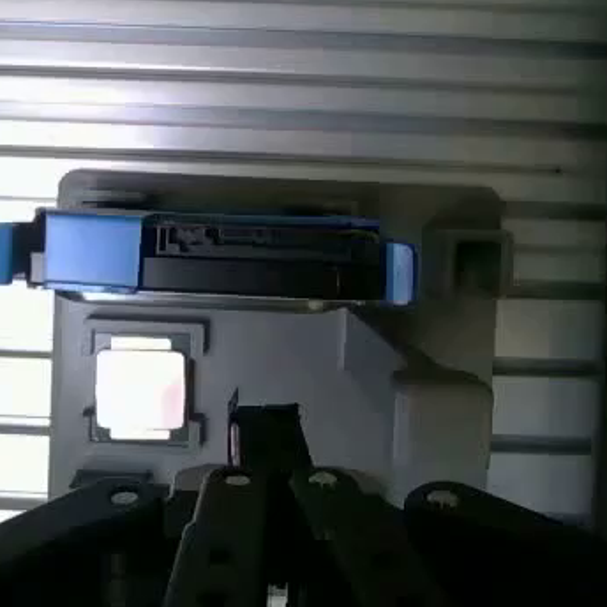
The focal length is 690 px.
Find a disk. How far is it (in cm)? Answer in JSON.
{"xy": [210, 256], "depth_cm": 19.1}
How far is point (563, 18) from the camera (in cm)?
33.6
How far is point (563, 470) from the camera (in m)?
0.343
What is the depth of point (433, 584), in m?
0.078
